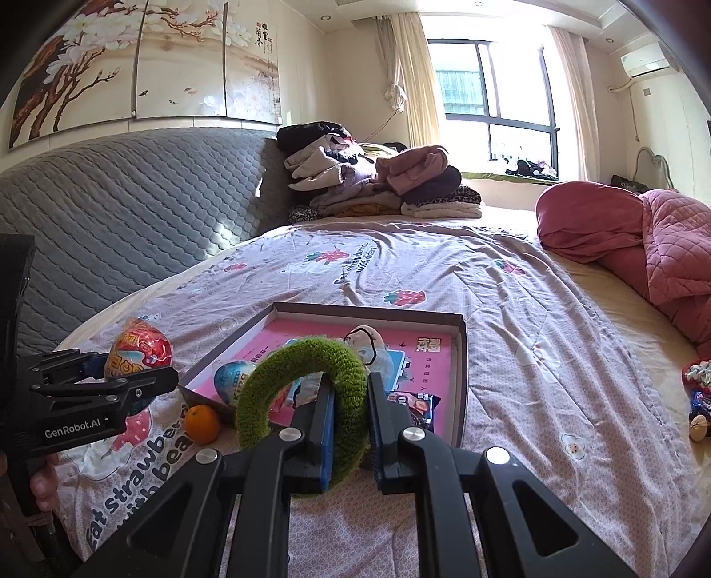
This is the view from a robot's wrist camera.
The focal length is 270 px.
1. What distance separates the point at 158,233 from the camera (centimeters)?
The depth of the point at 158,233 is 72.7 cm.
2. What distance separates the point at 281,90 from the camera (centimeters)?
The depth of the point at 281,90 is 152.3 cm.
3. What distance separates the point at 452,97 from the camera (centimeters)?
The depth of the point at 452,97 is 244.8 cm.
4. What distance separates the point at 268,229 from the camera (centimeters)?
The depth of the point at 268,229 is 126.9 cm.
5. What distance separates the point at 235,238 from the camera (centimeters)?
The depth of the point at 235,238 is 107.6 cm.
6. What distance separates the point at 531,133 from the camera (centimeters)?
The depth of the point at 531,133 is 231.2 cm.
